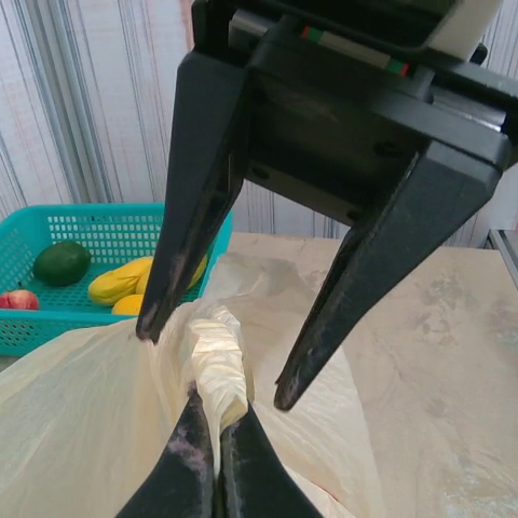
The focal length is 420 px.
Between saying the dark green fruit at <62, 263> is on the photo's right and saying it is on the photo's left, which is accurate, the first or the second?
(A) the second
(B) the first
Answer:
A
To centre the teal basket at <120, 232> in the photo, should the camera be panned left or right?
(A) left
(B) right
Answer:
A
